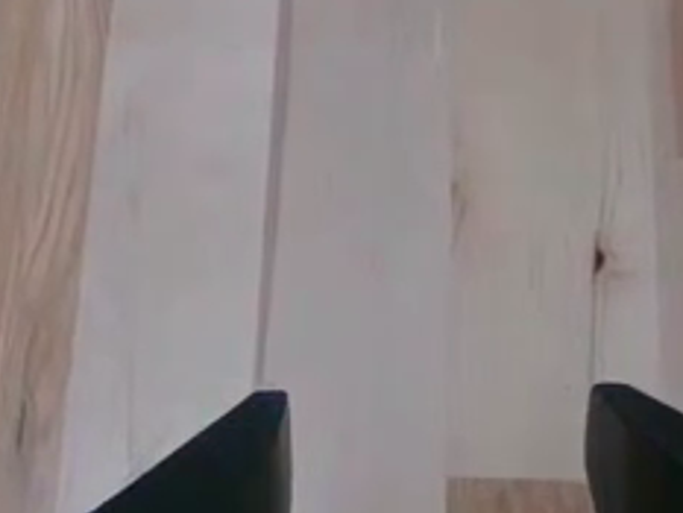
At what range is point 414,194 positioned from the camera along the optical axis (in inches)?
8.83

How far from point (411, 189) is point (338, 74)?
35 mm

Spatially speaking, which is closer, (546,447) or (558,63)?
(546,447)

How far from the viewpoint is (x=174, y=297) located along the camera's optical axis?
0.22 metres

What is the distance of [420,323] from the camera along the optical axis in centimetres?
21.6

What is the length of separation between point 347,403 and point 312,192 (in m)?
0.05

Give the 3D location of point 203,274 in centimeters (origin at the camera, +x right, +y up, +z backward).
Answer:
(-3.2, -0.4, -22.5)

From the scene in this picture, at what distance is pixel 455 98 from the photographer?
22.9 centimetres

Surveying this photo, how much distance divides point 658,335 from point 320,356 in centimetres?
7.5

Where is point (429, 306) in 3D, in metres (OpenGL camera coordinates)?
(0.020, -0.011, -0.217)

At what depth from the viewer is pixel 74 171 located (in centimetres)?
23.5

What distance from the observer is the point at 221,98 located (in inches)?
9.28

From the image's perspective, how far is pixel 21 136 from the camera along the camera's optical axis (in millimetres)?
239

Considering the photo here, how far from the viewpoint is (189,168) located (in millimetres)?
232

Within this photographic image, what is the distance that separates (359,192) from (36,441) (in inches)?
3.72

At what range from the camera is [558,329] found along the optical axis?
21.2cm

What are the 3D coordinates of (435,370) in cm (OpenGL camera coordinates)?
(2.1, -2.6, -21.3)

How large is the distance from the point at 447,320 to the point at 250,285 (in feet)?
0.15

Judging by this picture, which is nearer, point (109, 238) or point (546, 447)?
point (546, 447)
